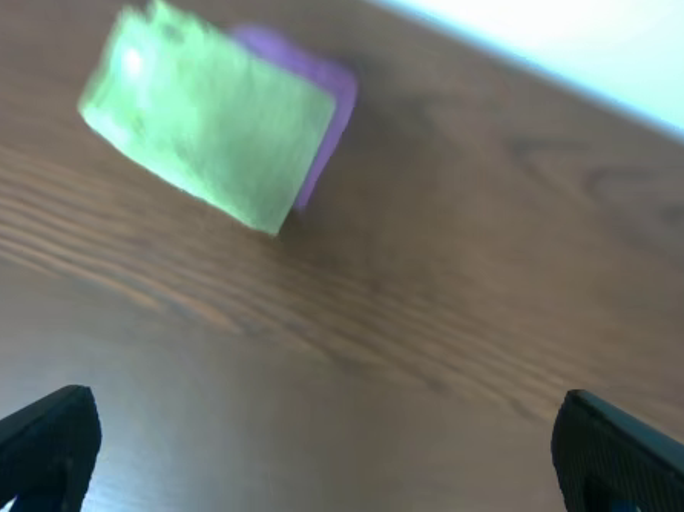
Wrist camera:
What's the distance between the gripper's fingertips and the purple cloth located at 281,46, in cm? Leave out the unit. 37.9
